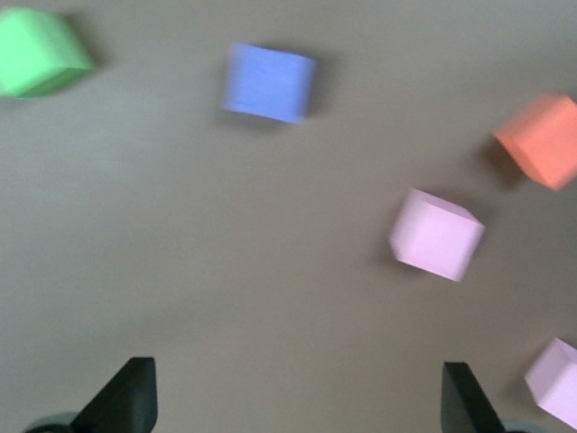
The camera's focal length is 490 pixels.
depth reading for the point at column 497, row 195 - 50.4 centimetres.
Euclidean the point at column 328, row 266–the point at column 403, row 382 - 17.1 centimetres.
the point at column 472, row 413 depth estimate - 11.8 centimetres.
